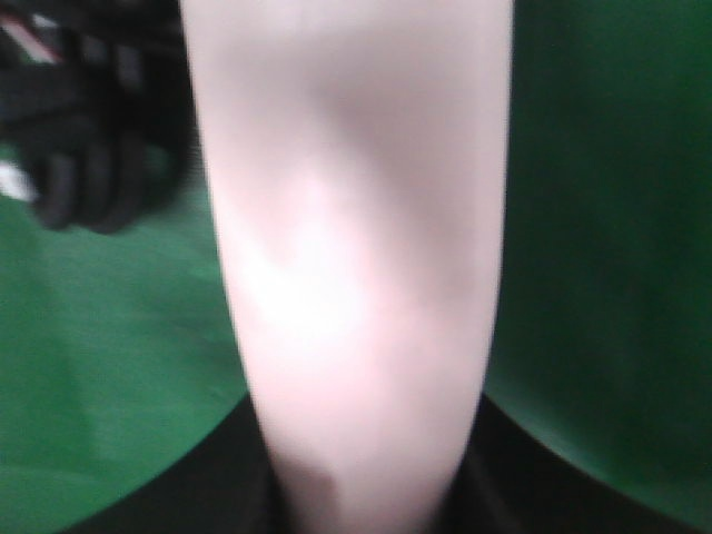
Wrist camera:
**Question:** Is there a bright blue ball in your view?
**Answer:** No, there is no bright blue ball in view.

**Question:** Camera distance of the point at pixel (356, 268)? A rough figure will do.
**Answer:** 0.07 m.

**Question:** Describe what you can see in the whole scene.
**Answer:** A pale pinkish-white object, narrowing toward the bottom, fills the middle of the view, with dark gripper parts on either side of its lower end. Behind it is a green background, and some blurry black items are at the upper left.

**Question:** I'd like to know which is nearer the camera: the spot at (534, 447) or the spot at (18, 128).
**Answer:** The spot at (534, 447).

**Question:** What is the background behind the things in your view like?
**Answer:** A plain green surface, partly in shadow

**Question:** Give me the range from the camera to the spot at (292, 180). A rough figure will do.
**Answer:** 0.07 m.

